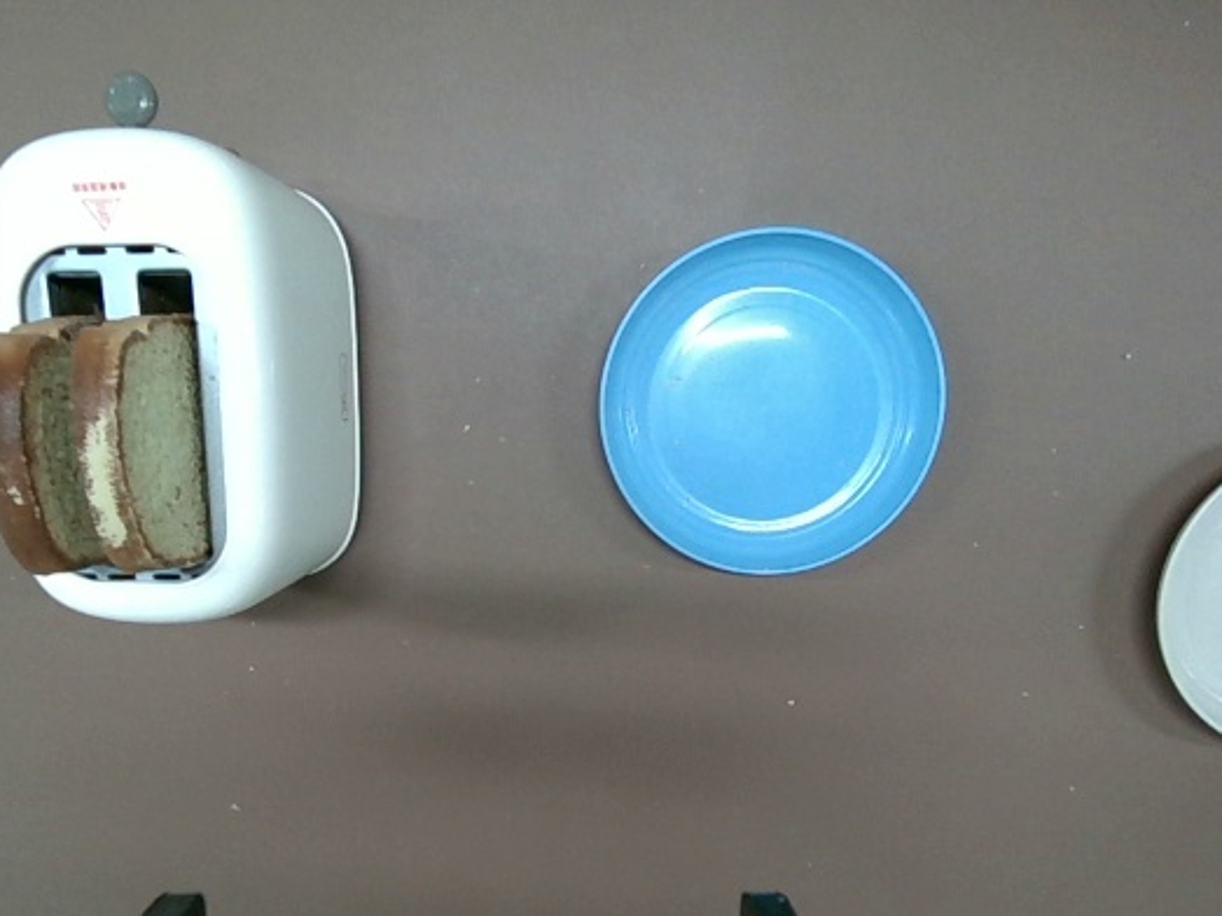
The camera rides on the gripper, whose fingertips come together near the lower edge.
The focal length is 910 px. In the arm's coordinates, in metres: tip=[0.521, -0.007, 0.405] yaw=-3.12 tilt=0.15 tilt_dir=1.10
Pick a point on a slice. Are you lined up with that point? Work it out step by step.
Slice: at (139, 419)
Going straight down, the gripper lands at: (564, 522)
Offset right in the picture ≈ -0.159 m
Offset up in the picture ≈ 0.079 m
Picture right, in the arm's axes = (cos(yaw), sin(yaw)) = (cos(-3.12), sin(-3.12)) = (-1.000, -0.022)
Picture up, in the arm's axes = (-sin(yaw), cos(yaw)) = (0.022, -1.000)
Move = offset right × picture right + offset up × picture up = -0.159 × (-1.000, -0.022) + 0.079 × (0.022, -1.000) = (0.161, -0.076) m
Goal = tip + move = (0.521, -0.007) + (0.161, -0.076) = (0.682, -0.083) m
Length of the move = √(0.161² + (-0.076)²) = 0.178 m
Lined up (within 0.02 m)? 0.178 ≥ 0.02, so no
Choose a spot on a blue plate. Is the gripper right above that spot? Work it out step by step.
Blue plate: at (772, 398)
Going straight down, the gripper lands at: (564, 522)
Offset right in the picture ≈ 0.125 m
Offset up in the picture ≈ 0.074 m
Picture right, in the arm's axes = (cos(yaw), sin(yaw)) = (cos(-3.12), sin(-3.12)) = (-1.000, -0.022)
Picture up, in the arm's axes = (-sin(yaw), cos(yaw)) = (0.022, -1.000)
Move = offset right × picture right + offset up × picture up = 0.125 × (-1.000, -0.022) + 0.074 × (0.022, -1.000) = (-0.123, -0.077) m
Goal = tip + move = (0.521, -0.007) + (-0.123, -0.077) = (0.398, -0.084) m
Length of the move = √((-0.123)² + (-0.077)²) = 0.145 m
Lined up (within 0.02 m)? 0.145 ≥ 0.02, so no
